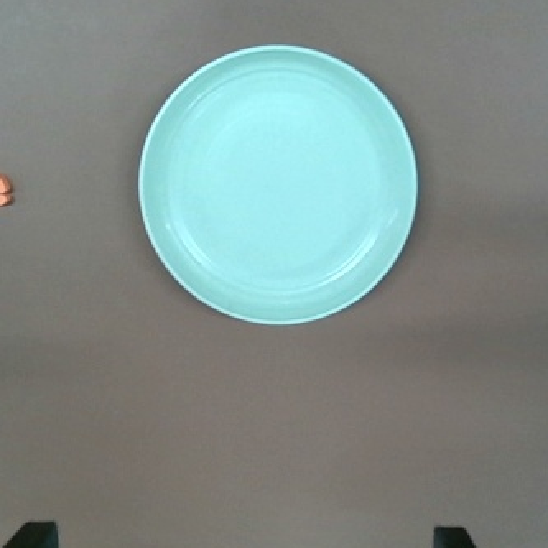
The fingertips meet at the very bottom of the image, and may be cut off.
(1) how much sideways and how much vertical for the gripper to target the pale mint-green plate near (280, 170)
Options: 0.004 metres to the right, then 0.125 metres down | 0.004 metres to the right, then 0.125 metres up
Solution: 0.004 metres to the right, then 0.125 metres up
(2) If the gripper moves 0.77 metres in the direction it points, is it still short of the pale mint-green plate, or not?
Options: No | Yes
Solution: No
